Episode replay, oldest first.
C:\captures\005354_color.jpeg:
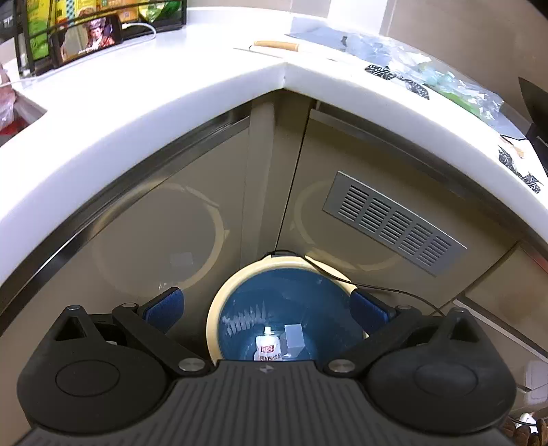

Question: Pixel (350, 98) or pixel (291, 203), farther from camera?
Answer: pixel (291, 203)

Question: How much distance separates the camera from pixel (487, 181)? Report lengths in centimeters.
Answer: 20.0

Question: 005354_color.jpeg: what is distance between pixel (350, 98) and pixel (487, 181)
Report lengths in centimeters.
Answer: 17.4

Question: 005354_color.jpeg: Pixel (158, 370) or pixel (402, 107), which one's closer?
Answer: pixel (158, 370)

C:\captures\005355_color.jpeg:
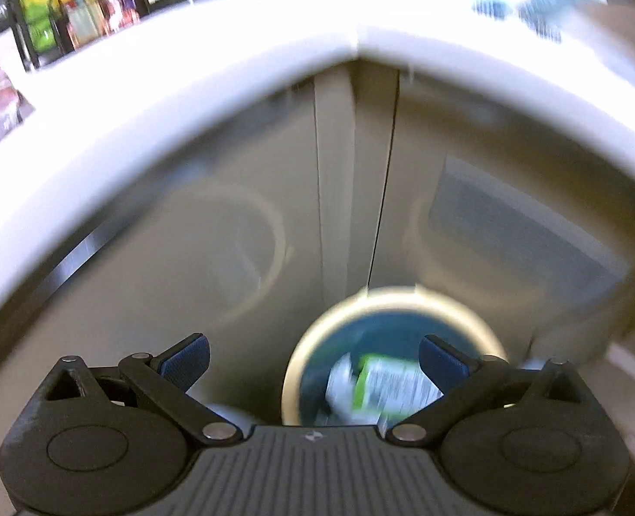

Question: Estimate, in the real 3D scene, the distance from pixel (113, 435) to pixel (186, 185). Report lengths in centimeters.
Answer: 19.0

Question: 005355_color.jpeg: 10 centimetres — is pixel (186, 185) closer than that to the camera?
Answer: no

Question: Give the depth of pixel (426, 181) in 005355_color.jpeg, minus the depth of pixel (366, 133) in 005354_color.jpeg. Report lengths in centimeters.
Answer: 9.2

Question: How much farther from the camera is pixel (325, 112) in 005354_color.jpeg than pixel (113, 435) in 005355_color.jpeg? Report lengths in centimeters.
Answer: 23.4

